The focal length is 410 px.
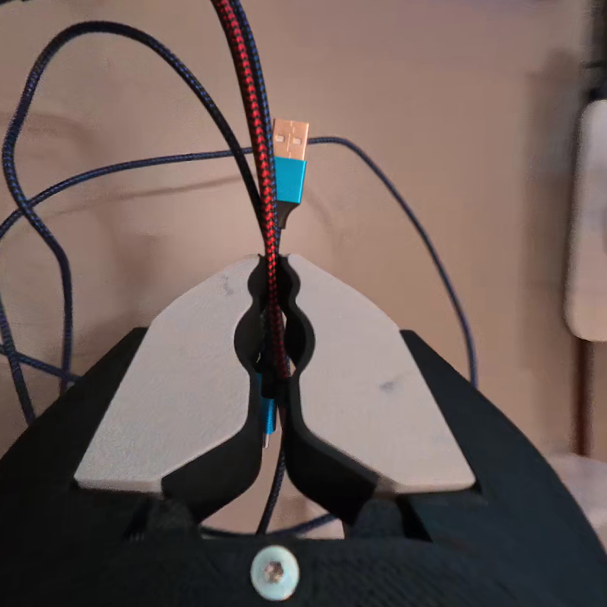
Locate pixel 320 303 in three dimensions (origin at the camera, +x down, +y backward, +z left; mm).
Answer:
(0, -105, -4)

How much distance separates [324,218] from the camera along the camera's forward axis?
296 mm

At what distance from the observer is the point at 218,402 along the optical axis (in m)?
0.08

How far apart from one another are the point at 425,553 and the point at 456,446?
22 millimetres

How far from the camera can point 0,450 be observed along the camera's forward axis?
0.22m

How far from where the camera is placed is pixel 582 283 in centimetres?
40.1

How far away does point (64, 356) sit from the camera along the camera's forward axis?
0.23 metres

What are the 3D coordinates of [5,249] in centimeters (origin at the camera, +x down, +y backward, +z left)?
(-3.0, -21.6, 16.7)

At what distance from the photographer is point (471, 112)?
34.3cm

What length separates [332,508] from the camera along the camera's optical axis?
0.08 meters

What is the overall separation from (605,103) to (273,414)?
0.45m

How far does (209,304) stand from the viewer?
0.334ft

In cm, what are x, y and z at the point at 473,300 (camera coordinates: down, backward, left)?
(-0.4, -35.5, -13.9)

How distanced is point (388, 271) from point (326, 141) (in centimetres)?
10.7

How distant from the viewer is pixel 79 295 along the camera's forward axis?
233mm
